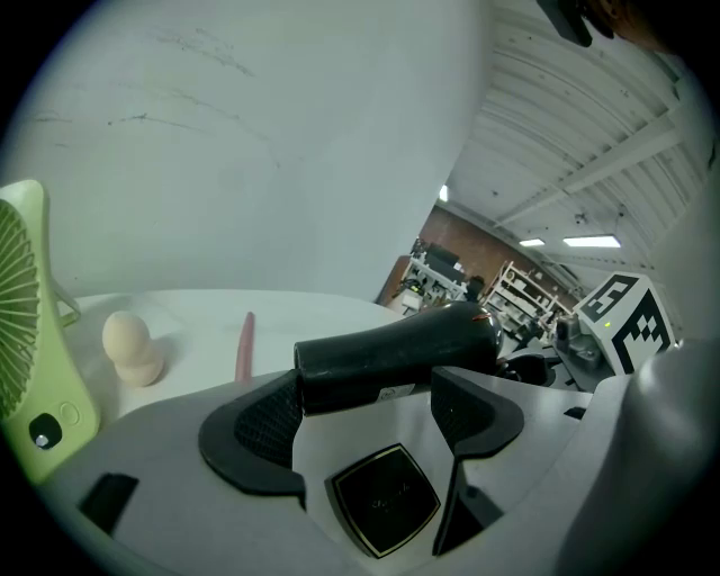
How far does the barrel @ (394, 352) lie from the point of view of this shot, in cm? 10.9 centimeters or so.
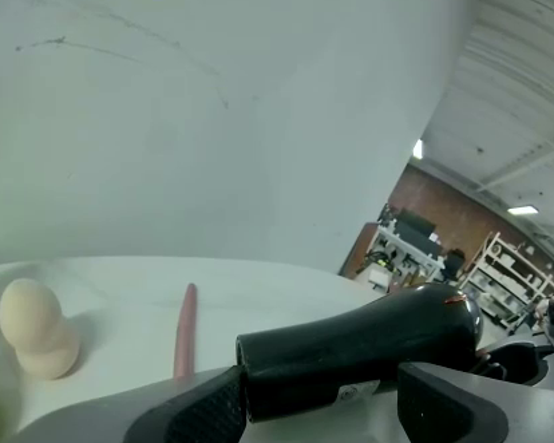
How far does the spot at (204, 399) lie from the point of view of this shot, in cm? 5.9 centimeters or so.
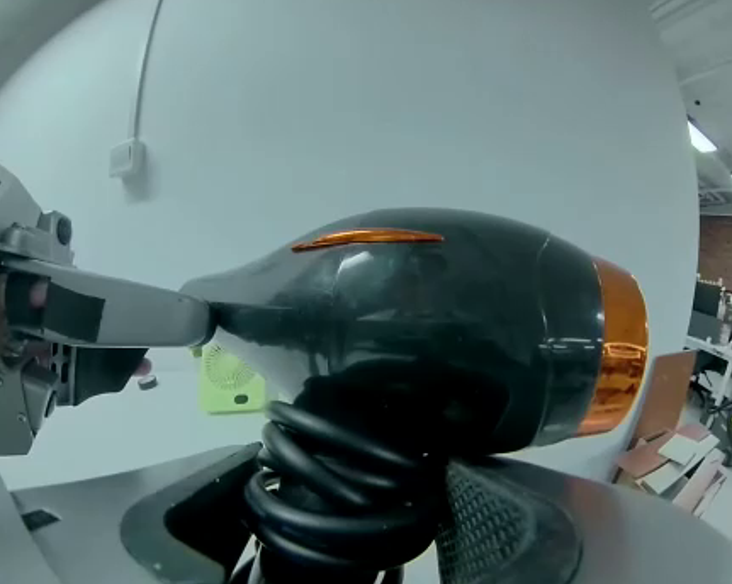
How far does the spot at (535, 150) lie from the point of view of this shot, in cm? 55.2 centimeters or so.
